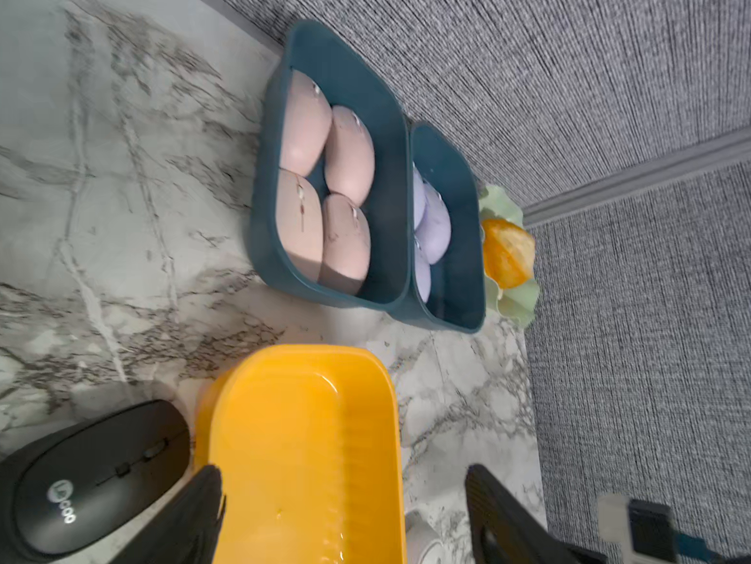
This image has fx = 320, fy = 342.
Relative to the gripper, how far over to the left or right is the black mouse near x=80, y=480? For the black mouse near x=80, y=480: 133 mm left.
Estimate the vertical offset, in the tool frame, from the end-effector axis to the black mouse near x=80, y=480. Nudge it 68 mm down.
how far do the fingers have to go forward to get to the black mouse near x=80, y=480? Still 47 mm.
